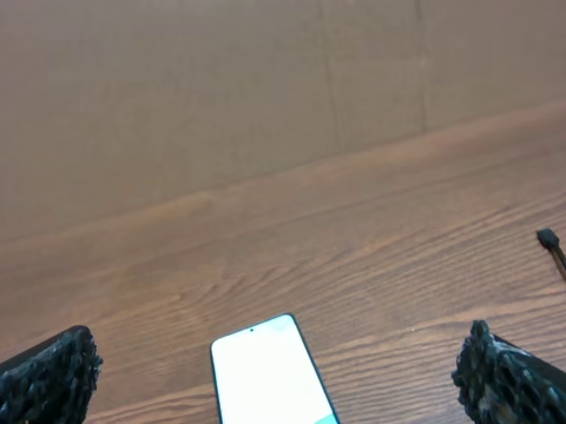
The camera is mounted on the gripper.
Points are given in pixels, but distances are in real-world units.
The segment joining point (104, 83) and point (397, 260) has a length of 466 millimetres.
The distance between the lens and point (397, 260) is 377 millimetres.
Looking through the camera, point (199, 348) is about 335 millimetres away.
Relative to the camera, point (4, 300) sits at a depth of 474 millimetres.
